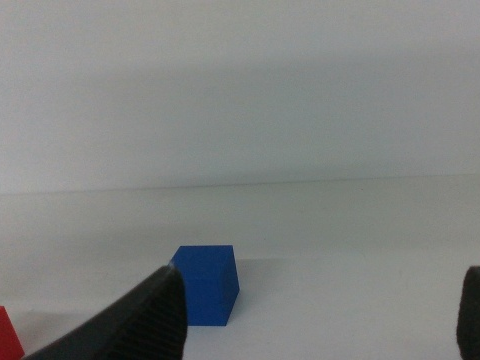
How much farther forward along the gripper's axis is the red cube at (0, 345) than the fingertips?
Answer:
179 mm
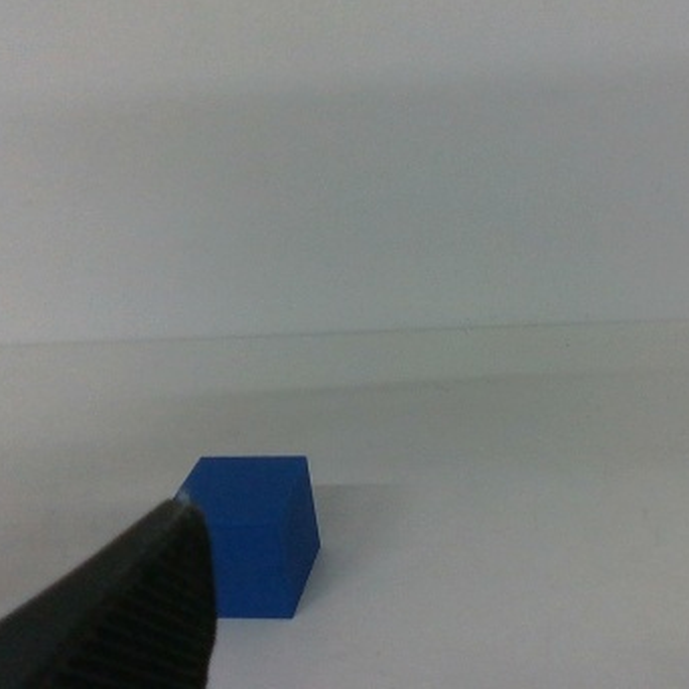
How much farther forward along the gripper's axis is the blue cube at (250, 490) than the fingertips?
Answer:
242 mm
